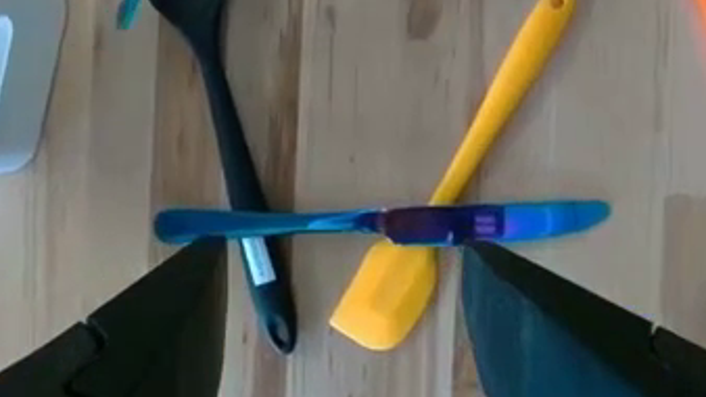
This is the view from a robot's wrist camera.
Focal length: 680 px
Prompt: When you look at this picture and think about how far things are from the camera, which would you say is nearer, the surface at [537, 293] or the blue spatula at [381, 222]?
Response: surface at [537, 293]

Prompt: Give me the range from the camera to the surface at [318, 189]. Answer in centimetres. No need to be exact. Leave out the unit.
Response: 37

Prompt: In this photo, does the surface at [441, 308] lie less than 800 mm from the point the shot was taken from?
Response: yes

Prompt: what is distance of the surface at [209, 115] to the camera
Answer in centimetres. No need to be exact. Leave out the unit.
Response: 38

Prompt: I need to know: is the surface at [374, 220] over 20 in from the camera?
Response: no

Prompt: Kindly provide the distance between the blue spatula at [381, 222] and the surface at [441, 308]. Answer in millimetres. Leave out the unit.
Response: 55

